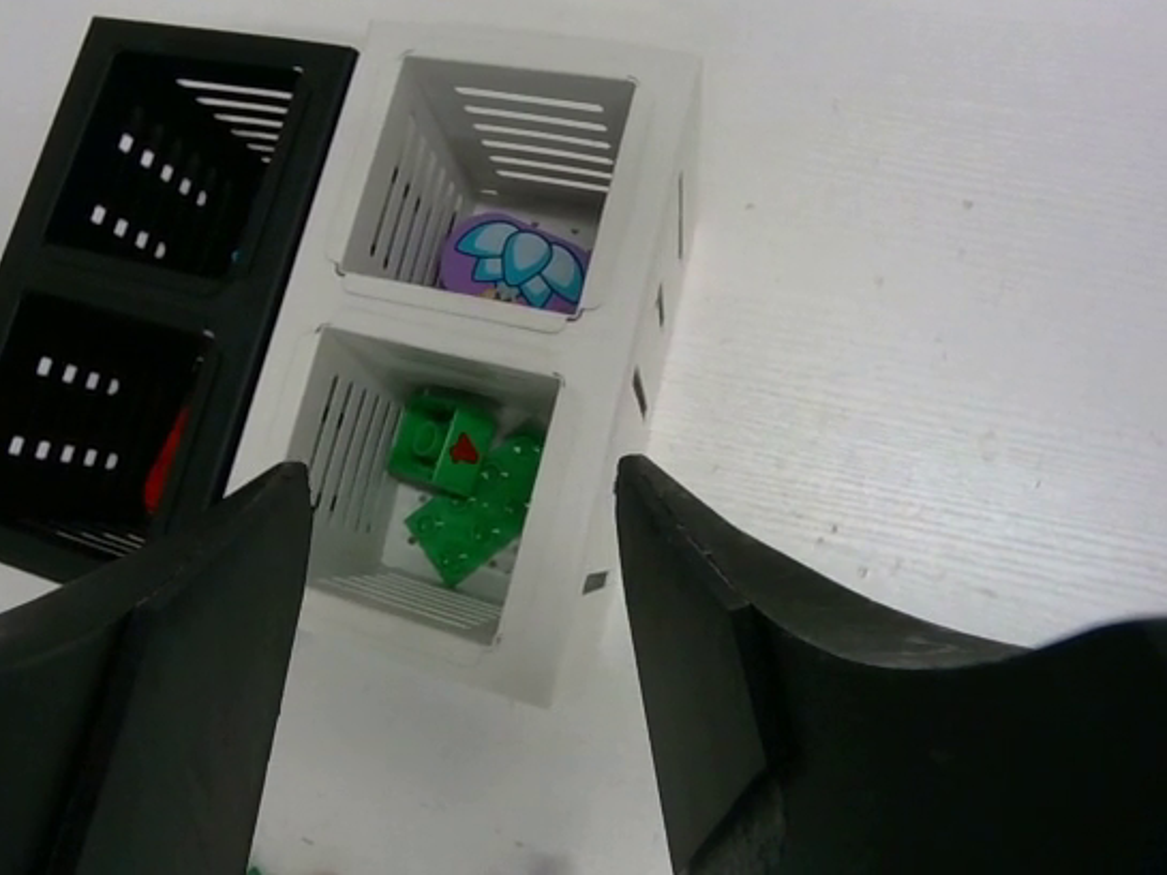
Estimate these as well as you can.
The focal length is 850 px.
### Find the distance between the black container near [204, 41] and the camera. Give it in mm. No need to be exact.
288 mm

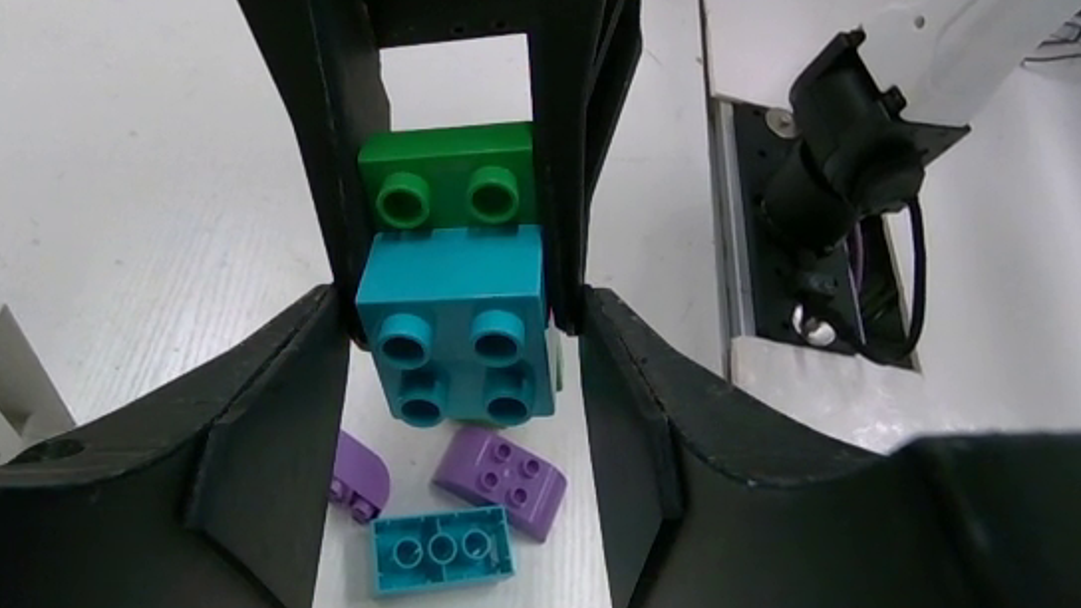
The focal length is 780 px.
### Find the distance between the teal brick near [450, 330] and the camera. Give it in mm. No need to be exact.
132 mm

